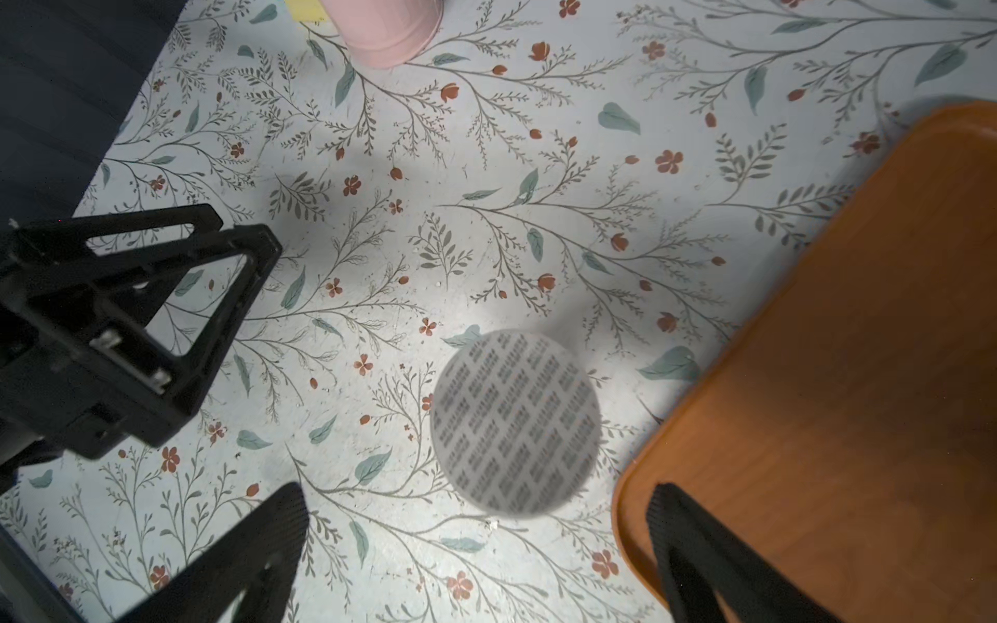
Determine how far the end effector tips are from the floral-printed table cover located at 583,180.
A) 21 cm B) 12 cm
A
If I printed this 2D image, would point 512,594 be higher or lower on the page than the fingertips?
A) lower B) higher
A
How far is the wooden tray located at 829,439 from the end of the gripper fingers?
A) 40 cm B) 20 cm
B
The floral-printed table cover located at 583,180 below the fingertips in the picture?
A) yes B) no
B
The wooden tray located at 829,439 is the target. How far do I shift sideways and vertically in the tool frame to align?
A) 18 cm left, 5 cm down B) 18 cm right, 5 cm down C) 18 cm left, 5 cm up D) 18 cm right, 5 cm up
B
